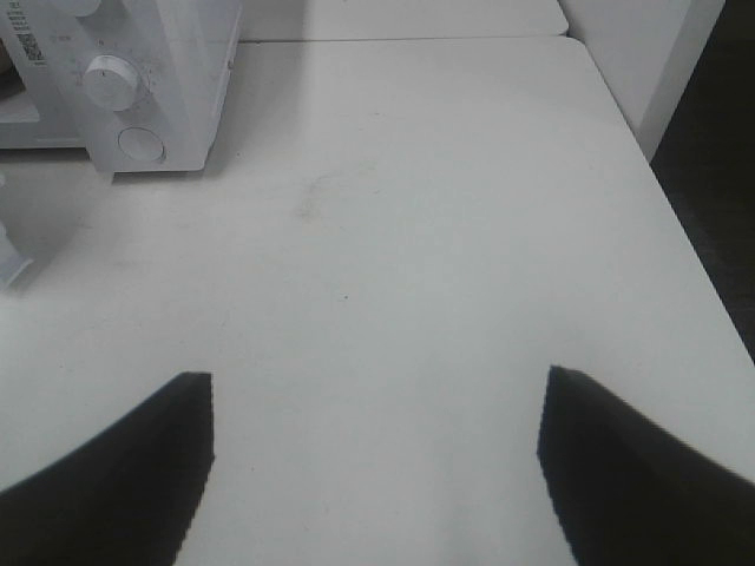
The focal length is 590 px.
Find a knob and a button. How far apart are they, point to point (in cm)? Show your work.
Knob: at (113, 80), depth ≈ 42.6 cm
Button: at (143, 144), depth ≈ 48.9 cm
Difference in the image plane ≈ 3.4 cm
Depth difference = 48.9 - 42.6 = 6.3 cm
Total distance = √(difference in the image plane² + depth difference²) = √(3.4² + 6.3²) = 7.2 cm
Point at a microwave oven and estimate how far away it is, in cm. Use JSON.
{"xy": [178, 106], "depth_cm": 46.4}
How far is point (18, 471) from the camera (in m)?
0.359
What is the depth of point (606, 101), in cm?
61.4
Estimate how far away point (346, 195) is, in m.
0.517
